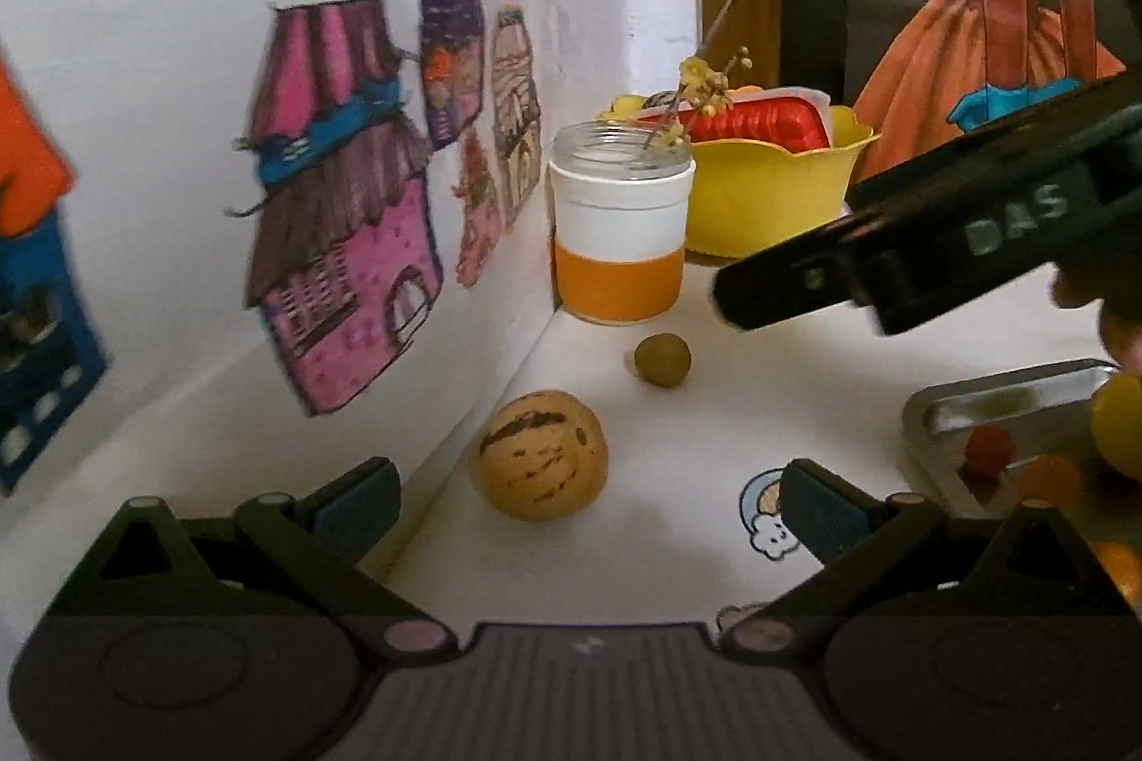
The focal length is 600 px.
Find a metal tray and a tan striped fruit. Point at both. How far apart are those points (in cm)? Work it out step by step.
Metal tray: at (986, 397), depth ~ 25.9 cm
Tan striped fruit: at (541, 455), depth ~ 20.2 cm
Difference across the image ~ 22.4 cm
Depth difference = 25.9 - 20.2 = 5.7 cm
Total distance = sqrt(difference across the image**2 + depth difference**2) = sqrt(22.4**2 + 5.7**2) = 23.1 cm
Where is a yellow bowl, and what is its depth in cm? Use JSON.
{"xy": [769, 189], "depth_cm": 36.6}
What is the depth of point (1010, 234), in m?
0.093
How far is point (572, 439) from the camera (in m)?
0.211
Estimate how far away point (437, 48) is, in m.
0.175
